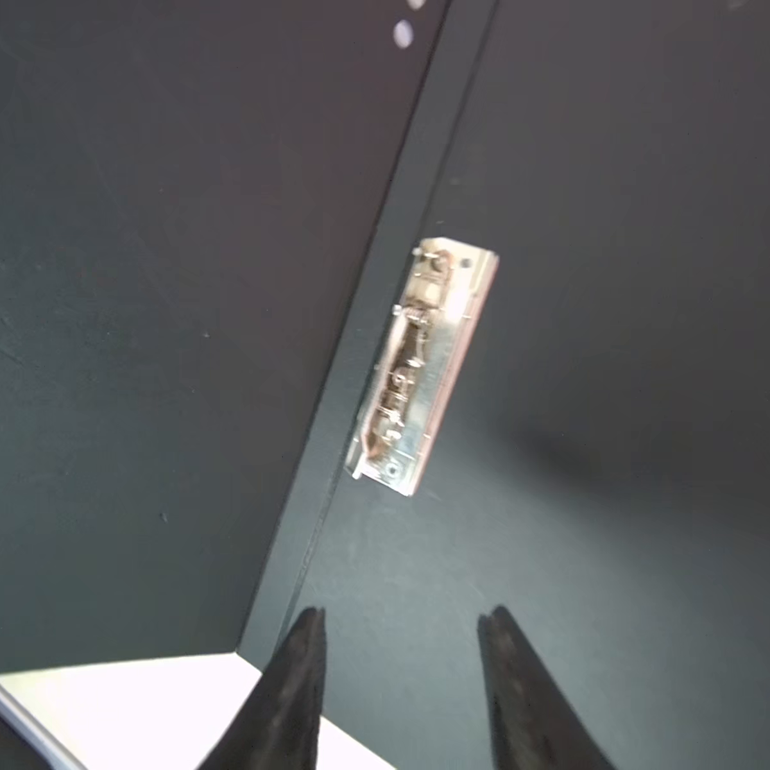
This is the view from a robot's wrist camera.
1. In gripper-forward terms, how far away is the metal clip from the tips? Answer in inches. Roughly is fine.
4 inches
